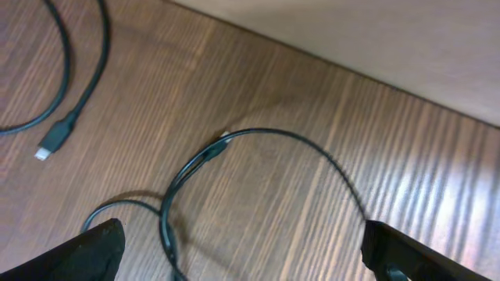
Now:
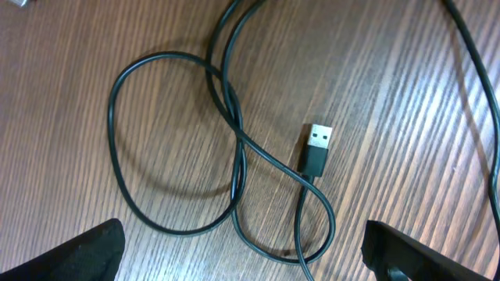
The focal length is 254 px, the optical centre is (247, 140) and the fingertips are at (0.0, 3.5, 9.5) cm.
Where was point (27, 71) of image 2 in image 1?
[37, 200]
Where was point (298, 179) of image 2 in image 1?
out of view
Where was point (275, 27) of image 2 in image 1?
[219, 182]
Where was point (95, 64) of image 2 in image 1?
[87, 198]
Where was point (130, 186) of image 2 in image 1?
out of view
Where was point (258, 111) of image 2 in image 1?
[201, 243]
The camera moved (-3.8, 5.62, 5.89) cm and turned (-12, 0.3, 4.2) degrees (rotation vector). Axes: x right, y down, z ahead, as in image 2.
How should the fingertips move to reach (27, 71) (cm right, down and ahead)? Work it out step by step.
Match in image 1: (37, 200)
Lens distortion: small
Corrected for the turn = (37, 200) rotated by (12, -0.3, -4.2) degrees = (45, 161)
Parallax in y = 161 - 71 = 90 px
Pixels from centre = 161 - 140 = 21 px
Depth = (focal length × move down - pixels from centre × move ahead) / parallax = (254 × 5.62 - 21 × 5.89) / 90 = (1427.48 - 123.69) / 90 = 1303.79 / 90 = 14.5 cm
Right of the camera ≈ -12.7 cm
Down from the camera ≈ -4.0 cm
From the fingertips = (right, down, depth) - fingertips = (-12.7, -4.0, 14.5) - (0.0, 3.5, 9.5) = (-12.7, -7.5, 5.0) cm
Is that point where the fingertips would close? no
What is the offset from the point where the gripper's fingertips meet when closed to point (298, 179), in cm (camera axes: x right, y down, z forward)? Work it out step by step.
Match in image 1: out of view, so can't triangulate
Depth ≈ 13.8 cm
Right of the camera = (x - centre x) × depth / focal length = (298 - 247) × 13.8 / 254 = 2.8 cm
Down from the camera = (y - centre y) × depth / focal length = (179 - 140) × 13.8 / 254 = 2.1 cm
From the fingertips = (right, down, depth) - fingertips = (2.8, 2.1, 13.8) - (0.0, 3.5, 9.5) = (2.8, -1.4, 4.3) cm
Is that point where the fingertips would close? no
